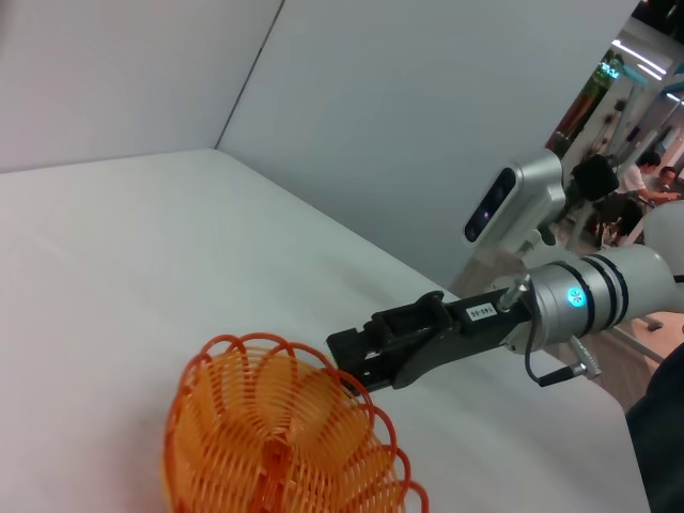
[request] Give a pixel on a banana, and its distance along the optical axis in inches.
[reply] I can't answer that: there isn't a banana in the photo.
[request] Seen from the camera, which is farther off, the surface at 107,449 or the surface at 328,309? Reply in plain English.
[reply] The more distant is the surface at 328,309.
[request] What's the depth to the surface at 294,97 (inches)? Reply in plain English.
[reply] 31.0 inches, roughly.
